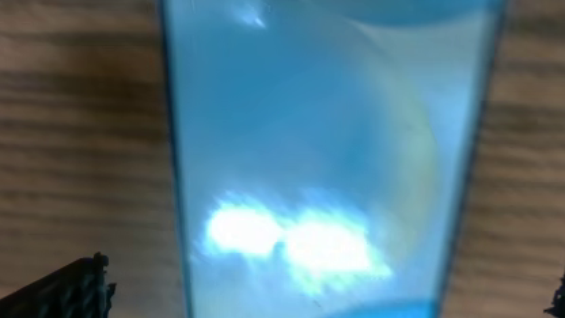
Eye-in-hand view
Homework: given the wrist camera view, must the robot's hand move up or down to point directly at the phone located at (334,7)?
Answer:
Up
